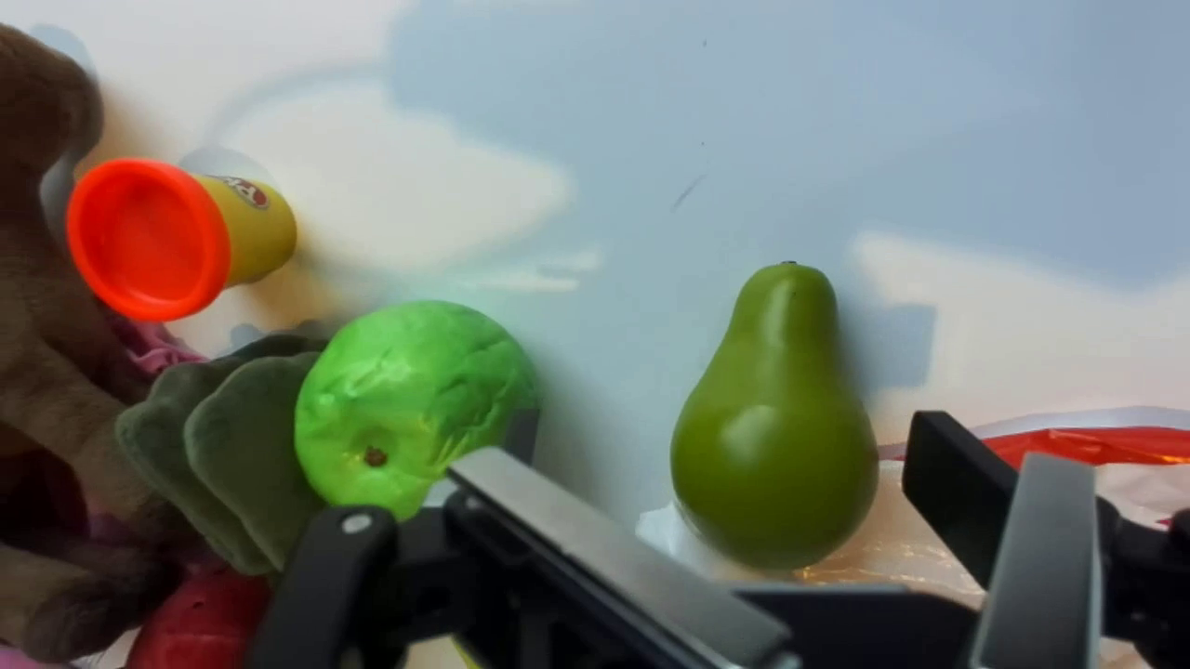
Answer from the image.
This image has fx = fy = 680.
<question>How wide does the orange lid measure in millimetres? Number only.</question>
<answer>53</answer>
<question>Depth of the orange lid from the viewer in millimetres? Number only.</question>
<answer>220</answer>
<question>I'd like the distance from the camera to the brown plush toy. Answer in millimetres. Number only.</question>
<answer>231</answer>
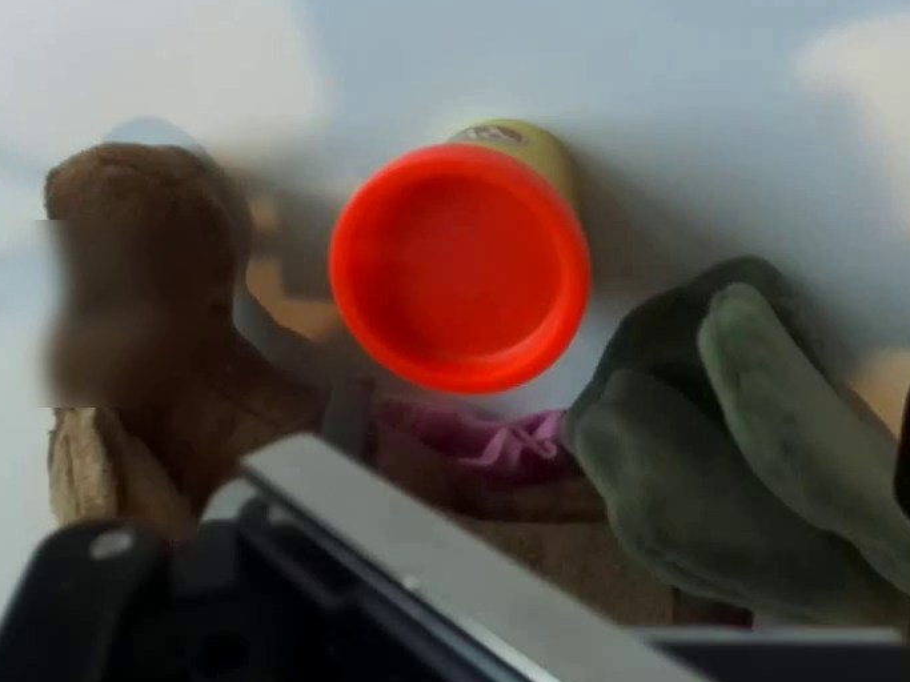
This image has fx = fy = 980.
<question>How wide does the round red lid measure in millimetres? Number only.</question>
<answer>52</answer>
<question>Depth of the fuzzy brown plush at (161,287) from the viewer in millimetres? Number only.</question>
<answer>223</answer>
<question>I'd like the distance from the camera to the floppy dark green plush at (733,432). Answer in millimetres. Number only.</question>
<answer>177</answer>
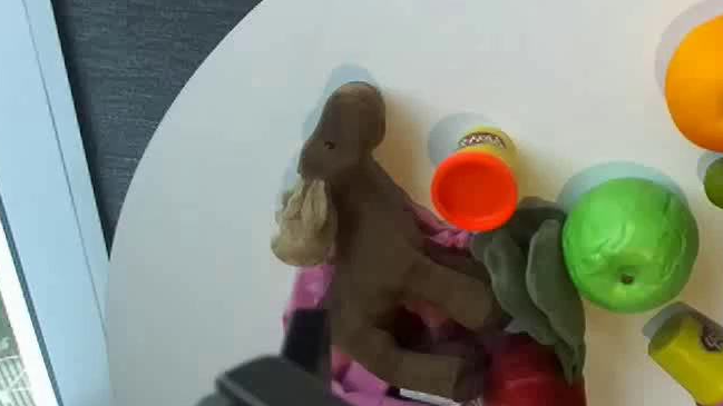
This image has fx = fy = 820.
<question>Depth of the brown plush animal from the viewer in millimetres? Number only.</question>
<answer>511</answer>
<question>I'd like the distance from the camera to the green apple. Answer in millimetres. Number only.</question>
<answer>460</answer>
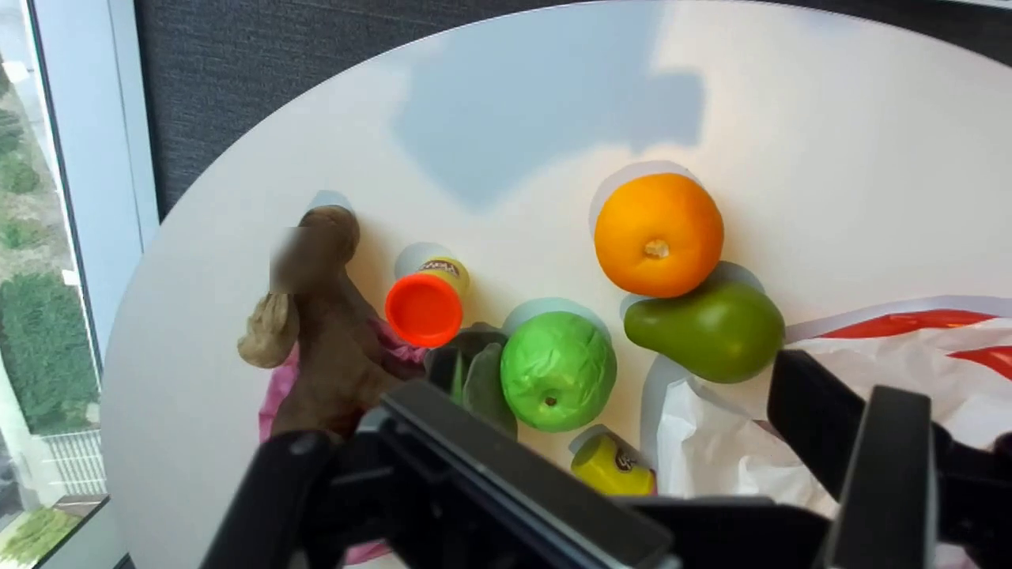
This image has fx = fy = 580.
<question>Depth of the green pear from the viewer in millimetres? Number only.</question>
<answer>350</answer>
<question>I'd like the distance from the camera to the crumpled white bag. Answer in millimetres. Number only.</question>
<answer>390</answer>
